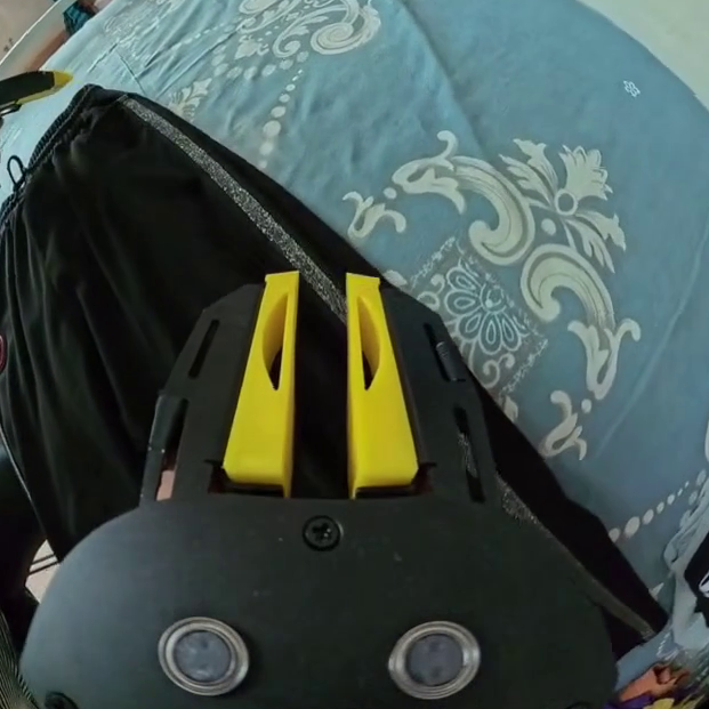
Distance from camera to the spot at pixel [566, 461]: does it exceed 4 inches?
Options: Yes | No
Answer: Yes
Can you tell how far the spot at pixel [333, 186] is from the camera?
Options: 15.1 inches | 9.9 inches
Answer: 9.9 inches
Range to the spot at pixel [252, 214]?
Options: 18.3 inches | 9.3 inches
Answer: 9.3 inches
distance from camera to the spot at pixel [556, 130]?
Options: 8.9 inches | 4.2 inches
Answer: 8.9 inches
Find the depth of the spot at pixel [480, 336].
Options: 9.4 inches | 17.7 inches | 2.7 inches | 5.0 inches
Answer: 9.4 inches
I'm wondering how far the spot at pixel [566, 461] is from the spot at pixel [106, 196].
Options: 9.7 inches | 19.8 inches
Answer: 19.8 inches
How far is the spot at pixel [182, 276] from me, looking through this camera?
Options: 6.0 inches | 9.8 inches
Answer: 9.8 inches
